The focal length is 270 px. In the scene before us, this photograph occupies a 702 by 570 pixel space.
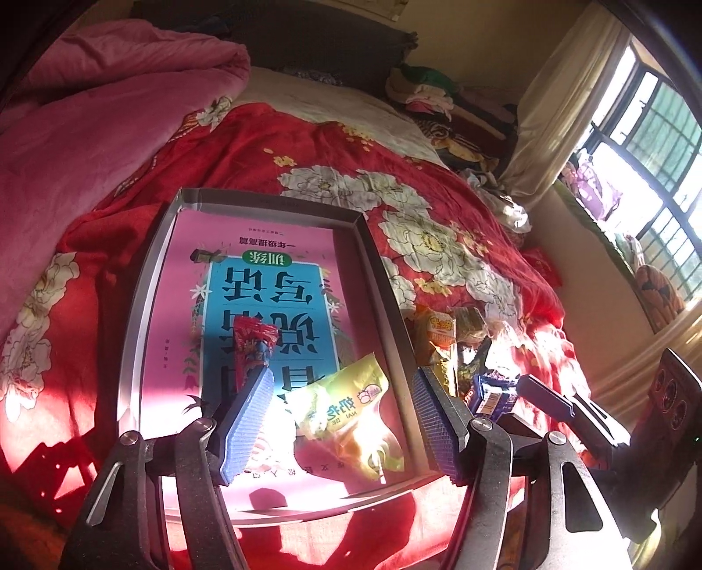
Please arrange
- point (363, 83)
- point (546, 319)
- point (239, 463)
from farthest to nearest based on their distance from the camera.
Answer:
point (363, 83)
point (546, 319)
point (239, 463)

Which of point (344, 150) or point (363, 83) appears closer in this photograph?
point (344, 150)

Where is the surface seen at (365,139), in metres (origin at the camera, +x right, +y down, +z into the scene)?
(0.047, -0.390, 0.571)

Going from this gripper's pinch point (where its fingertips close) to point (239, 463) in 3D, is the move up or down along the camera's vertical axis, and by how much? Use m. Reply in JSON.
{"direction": "down", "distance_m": 0.018}

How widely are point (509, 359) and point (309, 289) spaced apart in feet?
0.935

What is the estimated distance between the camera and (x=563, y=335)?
431 mm

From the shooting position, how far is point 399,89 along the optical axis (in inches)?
53.49

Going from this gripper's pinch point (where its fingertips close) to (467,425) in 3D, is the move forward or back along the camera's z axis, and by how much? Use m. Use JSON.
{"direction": "back", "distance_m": 0.054}

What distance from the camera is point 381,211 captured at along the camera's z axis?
1.307 feet

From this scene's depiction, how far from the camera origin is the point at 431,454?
187 mm

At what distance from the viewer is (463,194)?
624 mm

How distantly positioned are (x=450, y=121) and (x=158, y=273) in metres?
1.808

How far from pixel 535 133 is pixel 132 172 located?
81.30 inches

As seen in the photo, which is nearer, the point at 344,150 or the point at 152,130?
the point at 152,130

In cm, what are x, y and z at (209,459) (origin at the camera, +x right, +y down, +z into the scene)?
(-4.0, 4.6, 6.2)

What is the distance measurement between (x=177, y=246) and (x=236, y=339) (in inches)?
4.98

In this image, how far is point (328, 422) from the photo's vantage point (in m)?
0.186

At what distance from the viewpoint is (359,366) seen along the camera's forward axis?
209 mm

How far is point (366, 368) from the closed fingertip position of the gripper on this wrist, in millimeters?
78

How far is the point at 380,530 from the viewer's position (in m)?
0.152

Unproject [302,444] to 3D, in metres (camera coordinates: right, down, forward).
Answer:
(-0.031, 0.105, 0.177)

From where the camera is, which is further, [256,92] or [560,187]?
[560,187]

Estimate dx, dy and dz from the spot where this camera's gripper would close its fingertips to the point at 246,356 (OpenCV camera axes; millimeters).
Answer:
(-67, 4, 44)

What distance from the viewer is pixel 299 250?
0.943ft

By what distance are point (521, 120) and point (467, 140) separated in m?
0.496

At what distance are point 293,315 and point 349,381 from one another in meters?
0.077

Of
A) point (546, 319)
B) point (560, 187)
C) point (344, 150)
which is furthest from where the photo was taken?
point (560, 187)
